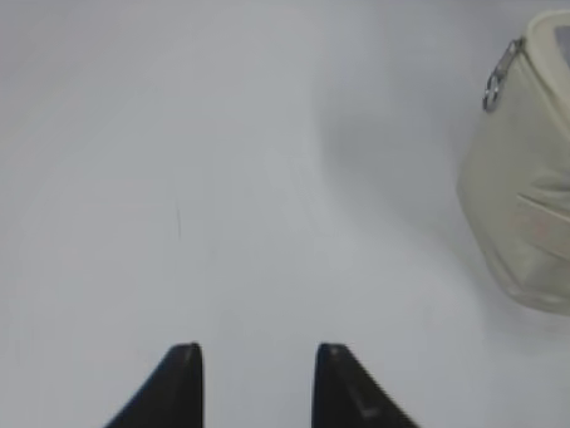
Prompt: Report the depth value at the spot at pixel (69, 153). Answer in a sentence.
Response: In camera coordinates, the spot at pixel (69, 153) has a depth of 0.497 m.

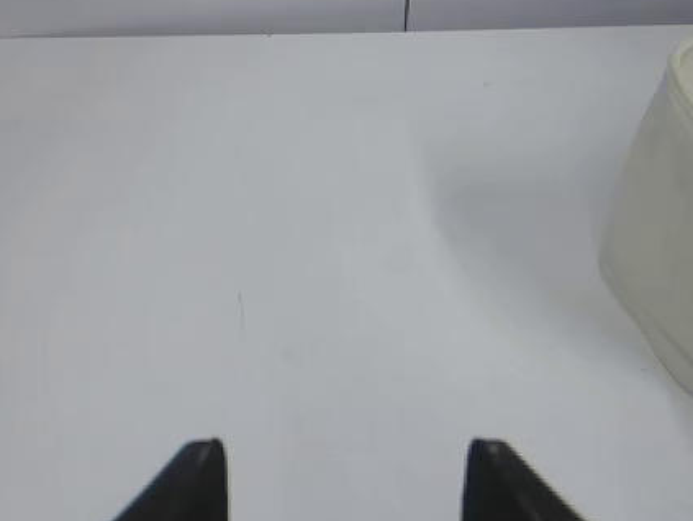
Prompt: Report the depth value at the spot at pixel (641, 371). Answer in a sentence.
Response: In camera coordinates, the spot at pixel (641, 371) has a depth of 0.451 m.

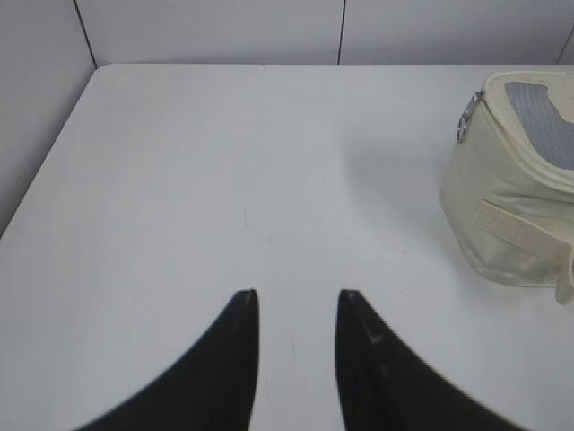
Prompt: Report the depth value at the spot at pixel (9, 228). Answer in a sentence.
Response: In camera coordinates, the spot at pixel (9, 228) has a depth of 0.459 m.

